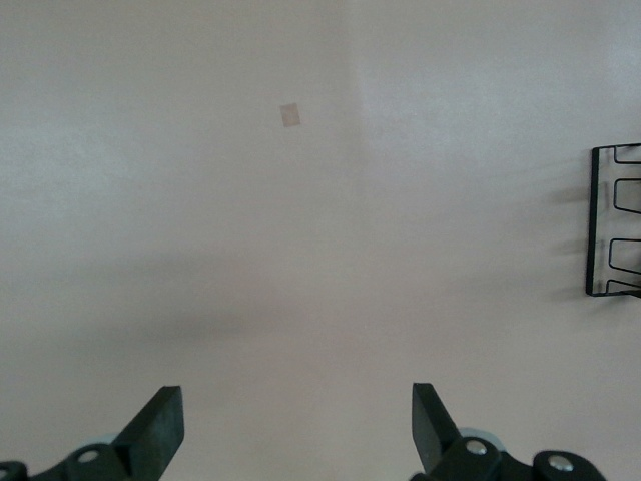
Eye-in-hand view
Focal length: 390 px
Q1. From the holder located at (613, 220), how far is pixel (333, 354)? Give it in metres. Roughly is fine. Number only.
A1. 0.47

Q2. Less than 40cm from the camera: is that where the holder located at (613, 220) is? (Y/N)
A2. N

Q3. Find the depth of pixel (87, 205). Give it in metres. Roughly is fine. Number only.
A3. 0.55

